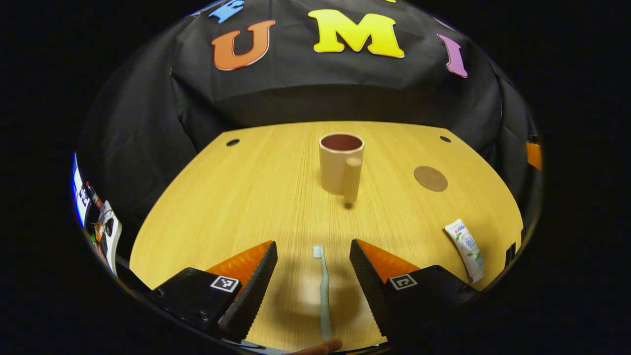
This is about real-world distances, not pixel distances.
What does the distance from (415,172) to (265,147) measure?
385mm

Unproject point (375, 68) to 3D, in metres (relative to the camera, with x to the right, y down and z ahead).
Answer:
(0.228, -0.472, 0.408)

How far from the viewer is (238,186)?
301 millimetres

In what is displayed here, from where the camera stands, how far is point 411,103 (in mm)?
473

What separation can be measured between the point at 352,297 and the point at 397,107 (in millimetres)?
670

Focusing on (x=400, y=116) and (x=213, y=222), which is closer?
(x=213, y=222)

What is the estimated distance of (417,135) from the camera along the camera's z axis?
0.428 m

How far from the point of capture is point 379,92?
18.44 inches

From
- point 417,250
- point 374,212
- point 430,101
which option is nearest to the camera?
point 417,250

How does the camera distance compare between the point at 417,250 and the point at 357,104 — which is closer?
the point at 417,250

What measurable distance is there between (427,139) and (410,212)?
1.181ft

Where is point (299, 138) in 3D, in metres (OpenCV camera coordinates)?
(-0.042, -0.139, 0.441)

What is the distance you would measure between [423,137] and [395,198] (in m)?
0.348

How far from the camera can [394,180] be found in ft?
0.909

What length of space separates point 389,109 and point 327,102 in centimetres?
24.5

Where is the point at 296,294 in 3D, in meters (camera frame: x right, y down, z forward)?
(-0.022, 0.155, 0.143)

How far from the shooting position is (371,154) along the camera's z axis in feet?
1.152

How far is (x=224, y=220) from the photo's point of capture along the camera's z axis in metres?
0.236

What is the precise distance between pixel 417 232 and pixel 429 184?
0.128 metres

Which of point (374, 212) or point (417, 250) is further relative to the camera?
point (374, 212)

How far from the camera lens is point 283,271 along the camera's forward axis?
0.554 ft

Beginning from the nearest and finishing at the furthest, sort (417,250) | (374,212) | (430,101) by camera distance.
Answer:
1. (417,250)
2. (374,212)
3. (430,101)

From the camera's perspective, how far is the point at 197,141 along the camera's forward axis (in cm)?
60.0
